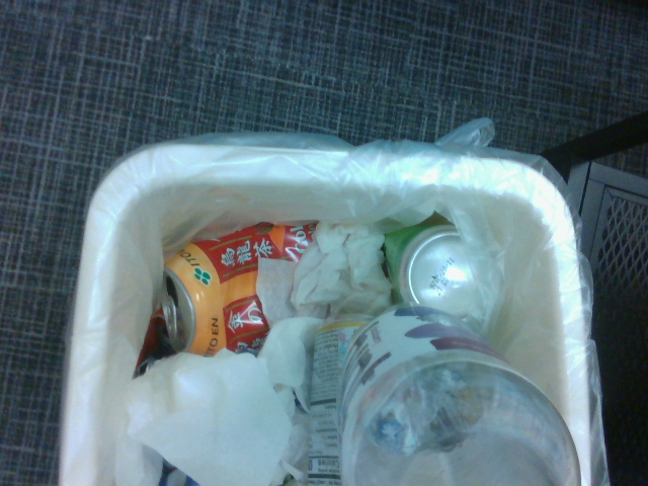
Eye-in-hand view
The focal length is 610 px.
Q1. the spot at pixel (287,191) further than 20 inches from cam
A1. Nope

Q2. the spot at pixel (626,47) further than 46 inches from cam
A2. Nope

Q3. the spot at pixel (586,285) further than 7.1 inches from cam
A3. Yep

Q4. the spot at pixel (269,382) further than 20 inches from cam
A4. Nope

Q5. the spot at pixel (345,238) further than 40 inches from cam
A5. Nope

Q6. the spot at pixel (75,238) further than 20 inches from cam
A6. Yep

